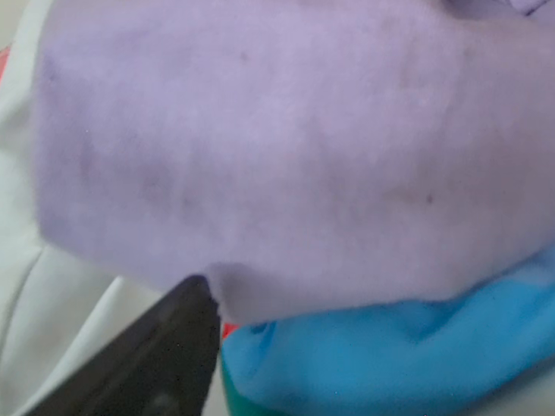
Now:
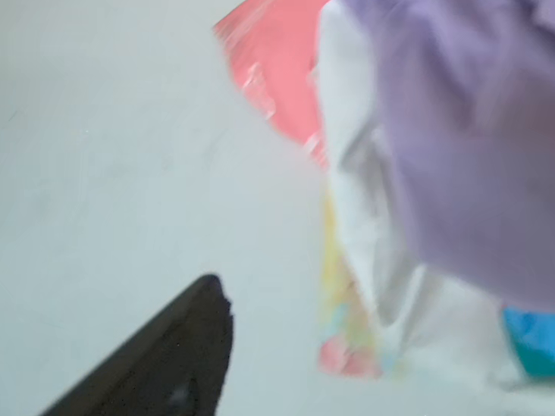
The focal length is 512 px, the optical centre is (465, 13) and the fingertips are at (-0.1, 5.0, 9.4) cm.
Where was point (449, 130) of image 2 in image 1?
[132, 1]
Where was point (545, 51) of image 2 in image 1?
out of view
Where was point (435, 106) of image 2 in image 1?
out of view
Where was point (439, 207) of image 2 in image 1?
[93, 126]
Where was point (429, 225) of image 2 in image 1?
[70, 158]
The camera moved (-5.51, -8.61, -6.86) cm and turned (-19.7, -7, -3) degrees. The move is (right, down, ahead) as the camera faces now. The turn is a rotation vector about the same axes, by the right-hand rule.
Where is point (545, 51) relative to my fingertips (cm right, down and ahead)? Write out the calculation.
Same point in image 1: out of view, so can't triangulate
Depth by eye ≈ 19.4 cm
Right of the camera = (x - centre x) * depth / focal length = (545 - 465) * 19.4 / 512 = 3.0 cm
Down from the camera = (y - centre y) * depth / focal length = (51 - 13) * 19.4 / 512 = 1.4 cm
From the fingertips = (right, down, depth) - fingertips = (3.0, 1.4, 19.4) - (-0.1, 5.0, 9.4) = (3.1, -3.6, 10.0) cm
Between the fingers? no
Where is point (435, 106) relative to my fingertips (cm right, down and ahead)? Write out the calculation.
Same point in image 1: out of view, so can't triangulate
Depth by eye ≈ 19.9 cm
Right of the camera ≈ -1.2 cm
Down from the camera ≈ 3.4 cm
From the fingertips = (right, down, depth) - fingertips = (-1.2, 3.4, 19.9) - (-0.1, 5.0, 9.4) = (-1.1, -1.6, 10.5) cm
Between the fingers? no
